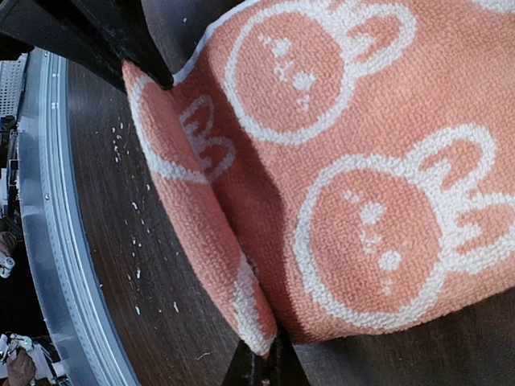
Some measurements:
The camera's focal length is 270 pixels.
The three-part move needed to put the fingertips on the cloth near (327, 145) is 1.8 cm right, 6.8 cm up and 1.5 cm forward.
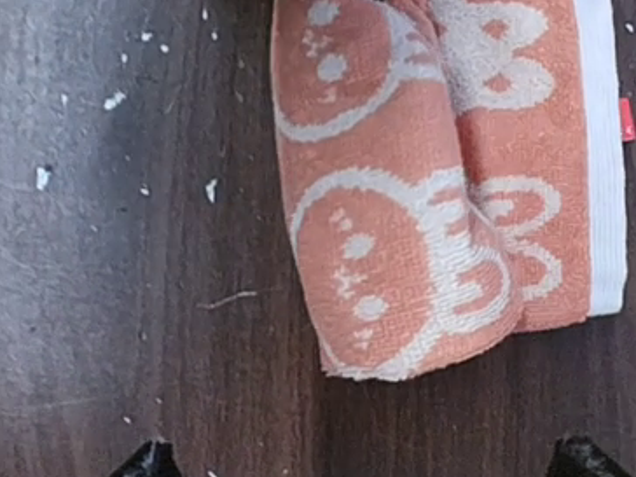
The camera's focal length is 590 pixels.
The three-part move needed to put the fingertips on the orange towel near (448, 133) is 1.9 cm right, 3.7 cm up and 6.6 cm forward.
